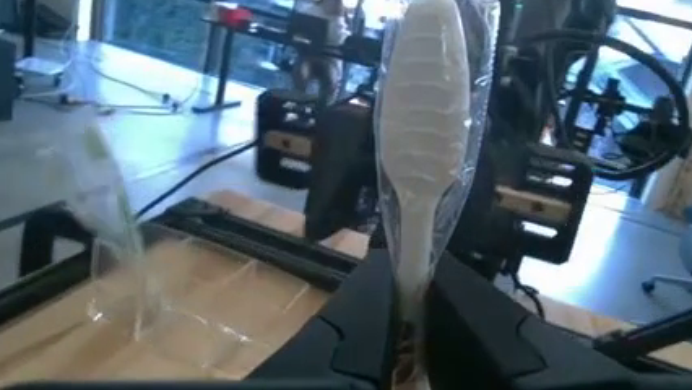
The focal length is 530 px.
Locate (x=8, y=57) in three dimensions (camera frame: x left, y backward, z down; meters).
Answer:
(2.020, -3.149, -0.824)

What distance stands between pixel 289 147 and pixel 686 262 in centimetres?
241.1

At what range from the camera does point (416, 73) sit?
0.085 m

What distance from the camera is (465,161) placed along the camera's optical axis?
0.285ft

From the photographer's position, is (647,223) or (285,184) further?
(647,223)

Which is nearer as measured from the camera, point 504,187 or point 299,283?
point 504,187

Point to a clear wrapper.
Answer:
(424, 85)

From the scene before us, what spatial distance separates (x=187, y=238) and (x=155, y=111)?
3709 mm

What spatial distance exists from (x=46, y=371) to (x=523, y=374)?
45.0 cm

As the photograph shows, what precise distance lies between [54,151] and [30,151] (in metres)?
2.912

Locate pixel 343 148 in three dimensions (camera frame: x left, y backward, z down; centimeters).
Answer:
(0.1, -26.2, -2.3)

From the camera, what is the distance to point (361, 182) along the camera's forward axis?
0.277 metres

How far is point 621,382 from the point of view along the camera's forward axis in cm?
3.8

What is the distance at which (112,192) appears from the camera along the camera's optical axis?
0.410 meters

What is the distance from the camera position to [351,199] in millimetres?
266

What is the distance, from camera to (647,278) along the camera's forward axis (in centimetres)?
308.7

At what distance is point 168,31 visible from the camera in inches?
182.57

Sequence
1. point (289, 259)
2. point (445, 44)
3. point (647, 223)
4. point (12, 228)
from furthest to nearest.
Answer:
1. point (647, 223)
2. point (12, 228)
3. point (289, 259)
4. point (445, 44)
